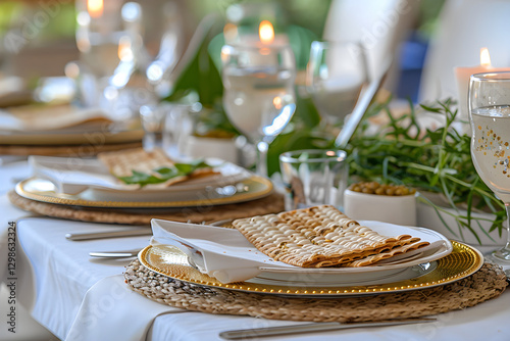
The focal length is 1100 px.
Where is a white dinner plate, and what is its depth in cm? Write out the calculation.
Pixel: (266, 271)
Edges: (154, 238), (450, 252)
Apparent size = sqrt((450 - 154)**2 + (252 - 238)**2) = 296 px
Actual size ~ 28.1 cm
Depth = focal length * actual size / apparent size = 1100 * 28.1 / 296 = 104.4 cm
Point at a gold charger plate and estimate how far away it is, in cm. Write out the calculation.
Pixel: (423, 281)
Edges: (139, 259), (478, 269)
Apparent size = sqrt((478 - 139)**2 + (269 - 259)**2) = 339 px
Actual size ~ 33.1 cm
Depth = focal length * actual size / apparent size = 1100 * 33.1 / 339 = 107.4 cm
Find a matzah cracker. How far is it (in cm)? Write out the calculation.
Pixel: (314, 238)
Edges: (233, 224), (414, 240)
Apparent size = sqrt((414 - 233)**2 + (240 - 224)**2) = 182 px
Actual size ~ 18.2 cm
Depth = focal length * actual size / apparent size = 1100 * 18.2 / 182 = 110.0 cm
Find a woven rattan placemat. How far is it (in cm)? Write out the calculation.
Pixel: (317, 306)
Edges: (128, 282), (498, 294)
Apparent size = sqrt((498 - 128)**2 + (294 - 282)**2) = 370 px
Actual size ~ 34.1 cm
Depth = focal length * actual size / apparent size = 1100 * 34.1 / 370 = 101.4 cm
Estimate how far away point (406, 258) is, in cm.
104.1
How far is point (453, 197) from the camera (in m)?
1.316
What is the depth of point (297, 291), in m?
1.004
